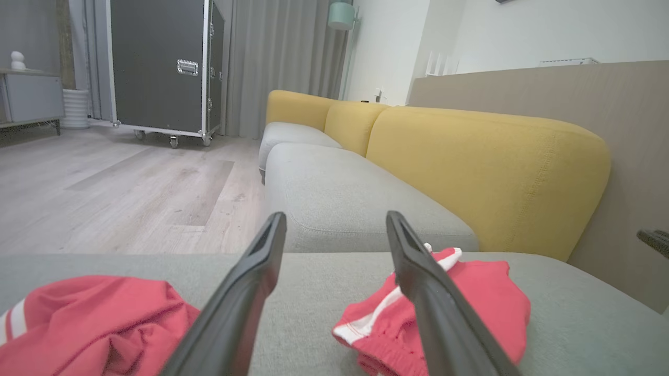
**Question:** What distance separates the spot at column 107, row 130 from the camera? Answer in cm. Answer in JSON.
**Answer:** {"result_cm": 241.4}

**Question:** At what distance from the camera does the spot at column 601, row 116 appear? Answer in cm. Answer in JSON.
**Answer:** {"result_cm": 74.8}

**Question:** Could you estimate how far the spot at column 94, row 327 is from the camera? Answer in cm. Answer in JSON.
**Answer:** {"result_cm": 16.8}

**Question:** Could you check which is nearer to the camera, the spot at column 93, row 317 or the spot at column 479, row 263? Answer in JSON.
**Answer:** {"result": "spot at column 93, row 317"}

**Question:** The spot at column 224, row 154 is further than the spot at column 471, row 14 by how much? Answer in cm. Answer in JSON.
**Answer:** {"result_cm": 68.0}

